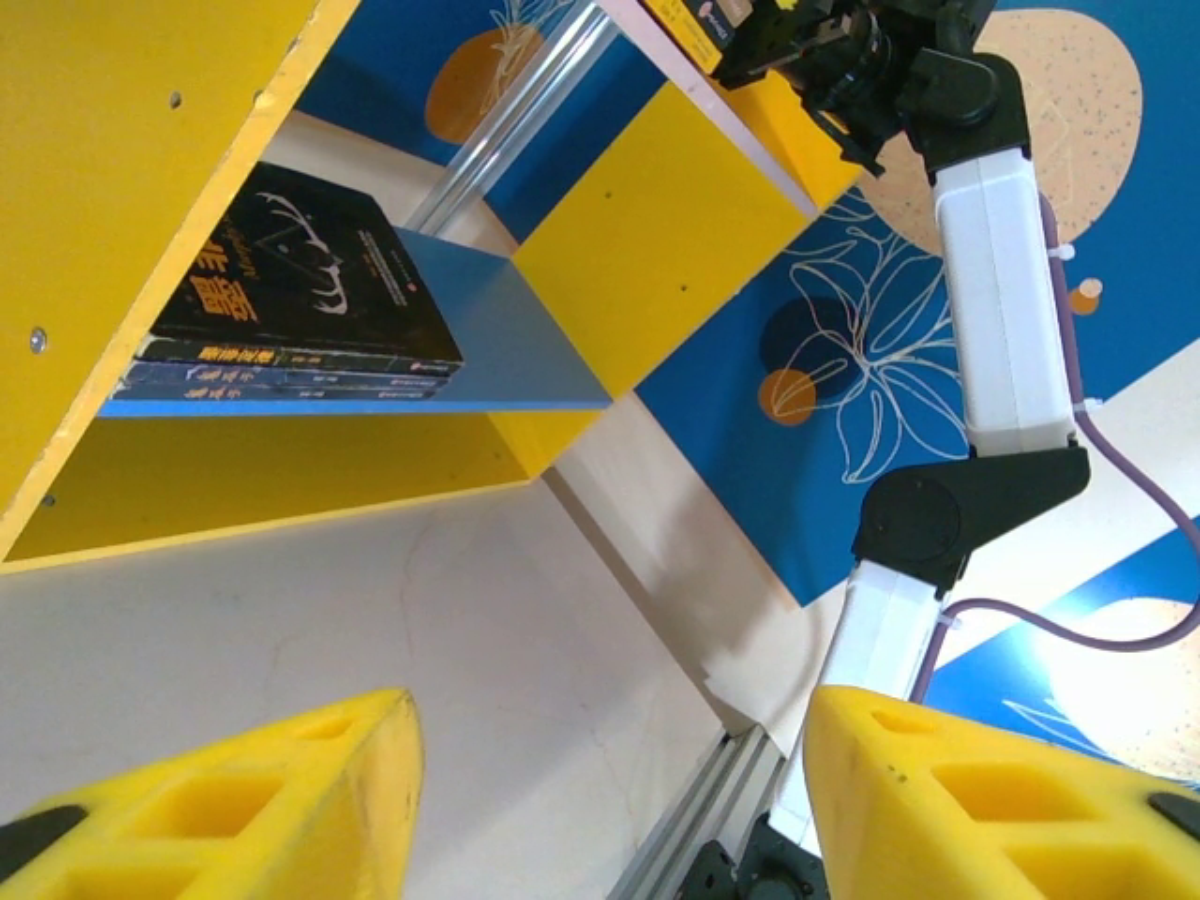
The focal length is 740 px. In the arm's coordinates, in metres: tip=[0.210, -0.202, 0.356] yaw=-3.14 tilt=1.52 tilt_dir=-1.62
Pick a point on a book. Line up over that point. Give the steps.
Book: at (302, 282)
Spot straight below the gripper: below the picture
Error right in the picture: about -0.095 m
Error up in the picture: about 0.331 m
Picture right, in the arm's axes = (cos(yaw), sin(yaw)) = (cos(-3.14), sin(-3.14)) = (-1.000, -0.002)
Picture up, in the arm's axes = (-sin(yaw), cos(yaw)) = (0.002, -1.000)
Move = error right * picture right + error up * picture up = -0.095 * (-1.000, -0.002) + 0.331 * (0.002, -1.000) = (0.096, -0.331) m
Goal = tip + move = (0.210, -0.202) + (0.096, -0.331) = (0.306, -0.533) m
Distance to move = sqrt(0.096^2 + (-0.331)^2) = 0.345 m
Already lined up (within 0.02 m)? 0.345 >= 0.02, so no
